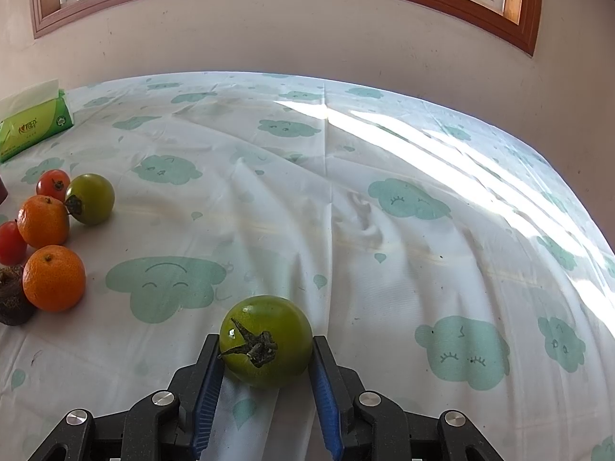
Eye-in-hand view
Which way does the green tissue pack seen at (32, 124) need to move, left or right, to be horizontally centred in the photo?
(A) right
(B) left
A
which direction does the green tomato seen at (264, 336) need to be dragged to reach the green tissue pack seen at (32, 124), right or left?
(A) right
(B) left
B
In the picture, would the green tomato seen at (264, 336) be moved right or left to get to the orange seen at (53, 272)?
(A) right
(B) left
B
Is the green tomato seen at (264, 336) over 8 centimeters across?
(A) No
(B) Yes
A
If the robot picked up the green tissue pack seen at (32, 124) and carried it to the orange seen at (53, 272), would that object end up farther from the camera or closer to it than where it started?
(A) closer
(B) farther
A
